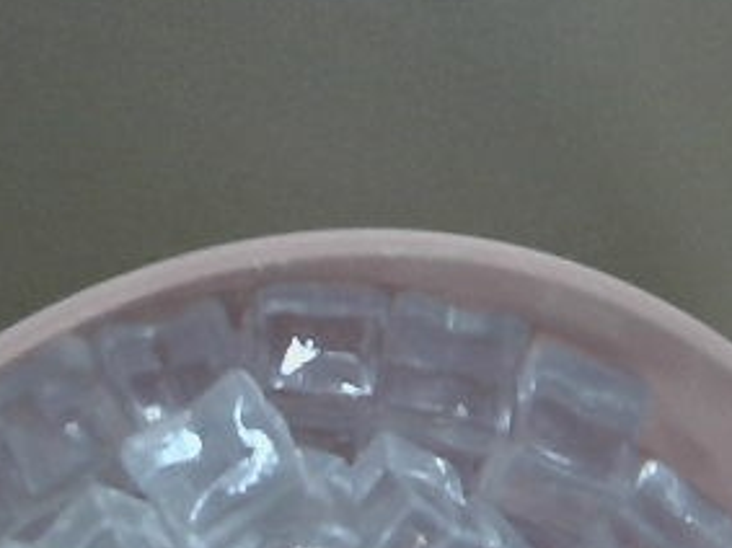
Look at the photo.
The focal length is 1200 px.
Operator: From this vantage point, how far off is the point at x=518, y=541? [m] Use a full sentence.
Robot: The distance from the camera to the point at x=518, y=541 is 0.220 meters.
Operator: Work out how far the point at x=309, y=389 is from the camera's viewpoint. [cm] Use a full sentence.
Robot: The range from the camera to the point at x=309, y=389 is 20.1 centimeters.
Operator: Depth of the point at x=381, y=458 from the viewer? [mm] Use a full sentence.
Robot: The point at x=381, y=458 sits 211 millimeters from the camera.
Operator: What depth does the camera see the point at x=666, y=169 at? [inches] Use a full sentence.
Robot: The point at x=666, y=169 appears at a camera distance of 11.3 inches.
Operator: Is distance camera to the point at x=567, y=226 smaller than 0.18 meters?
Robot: no
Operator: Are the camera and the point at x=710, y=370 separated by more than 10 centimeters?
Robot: yes
